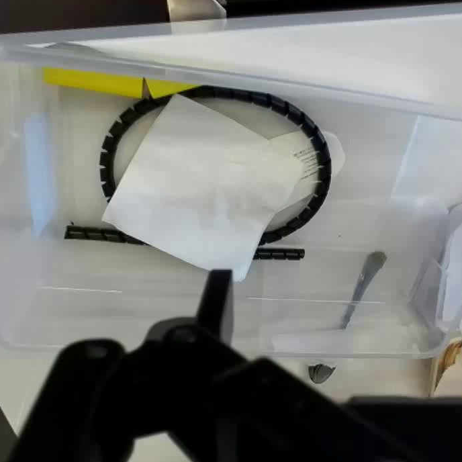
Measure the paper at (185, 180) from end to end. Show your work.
Real span ≈ 12.1 cm
Edge pixels: (135, 152), (266, 224)
Span in pixels = √((266 - 135)² + (224 - 152)²) = 149 px
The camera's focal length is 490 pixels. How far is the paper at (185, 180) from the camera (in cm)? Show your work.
Depth = focal length · real span / span in pixels = 490 · 12.1 / 149 = 39.8 cm
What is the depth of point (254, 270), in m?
0.46
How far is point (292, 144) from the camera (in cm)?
39.3
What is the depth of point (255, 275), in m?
0.46
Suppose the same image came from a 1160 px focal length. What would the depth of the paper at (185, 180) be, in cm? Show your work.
Depth = focal length · real span / span in pixels = 1160 · 12.1 / 149 = 94.2 cm
